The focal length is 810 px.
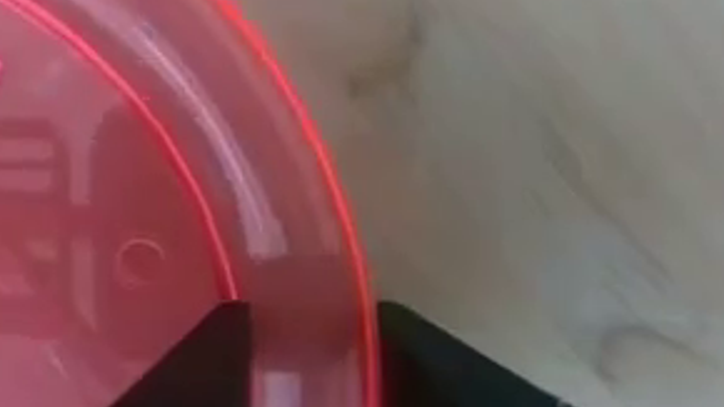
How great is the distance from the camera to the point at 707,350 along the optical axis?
0.339 feet

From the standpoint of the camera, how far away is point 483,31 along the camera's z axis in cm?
9.2

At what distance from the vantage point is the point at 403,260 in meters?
0.098

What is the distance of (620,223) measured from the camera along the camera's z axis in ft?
0.323

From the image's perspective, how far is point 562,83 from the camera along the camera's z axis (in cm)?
9.4

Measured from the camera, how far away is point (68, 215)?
95 millimetres

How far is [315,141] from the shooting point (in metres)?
0.093

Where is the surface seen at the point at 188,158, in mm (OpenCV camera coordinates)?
(-21, -5, 94)

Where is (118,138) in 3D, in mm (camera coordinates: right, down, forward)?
(-29, -8, 93)

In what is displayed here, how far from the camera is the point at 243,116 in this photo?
0.093 meters

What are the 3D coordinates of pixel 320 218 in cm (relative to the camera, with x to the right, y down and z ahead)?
(-0.5, 0.2, 9.6)

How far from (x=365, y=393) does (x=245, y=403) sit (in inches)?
0.91

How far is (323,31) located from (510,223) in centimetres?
3.1

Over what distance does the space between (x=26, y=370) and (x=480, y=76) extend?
67mm

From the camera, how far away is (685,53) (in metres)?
0.094

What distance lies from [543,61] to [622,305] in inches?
1.22

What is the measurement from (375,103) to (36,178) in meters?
0.042
